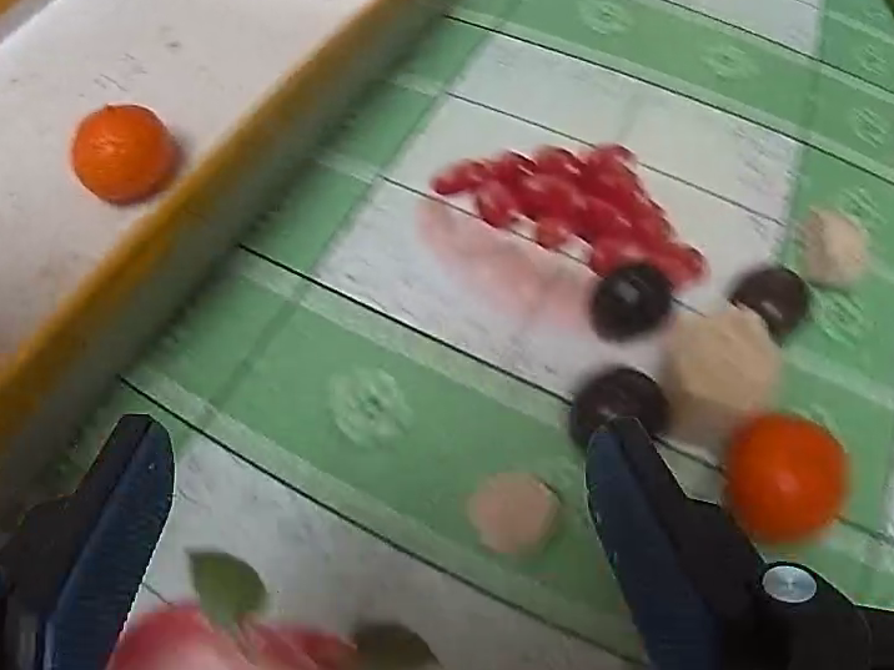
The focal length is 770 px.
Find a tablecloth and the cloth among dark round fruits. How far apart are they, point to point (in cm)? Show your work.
Tablecloth: at (628, 45), depth ≈ 30.3 cm
Cloth among dark round fruits: at (631, 297), depth ≈ 20.8 cm
Offset across the image ≈ 10.2 cm
Depth offset = 30.3 − 20.8 = 9.5 cm
Total distance = √(offset across the image² + depth offset²) = √(10.2² + 9.5²) = 13.9 cm
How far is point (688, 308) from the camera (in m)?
0.224
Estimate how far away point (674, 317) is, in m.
0.223
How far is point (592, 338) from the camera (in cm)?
22.1
